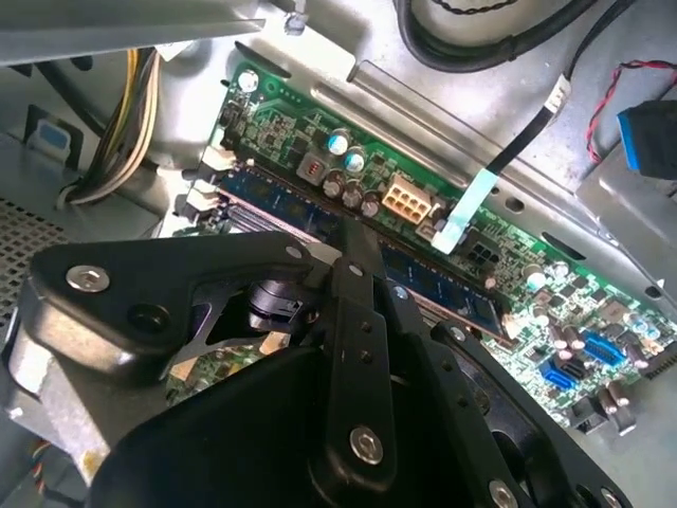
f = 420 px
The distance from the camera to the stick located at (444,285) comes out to 0.18 m.
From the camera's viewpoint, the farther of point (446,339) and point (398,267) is point (398,267).
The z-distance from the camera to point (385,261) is 0.17 m.
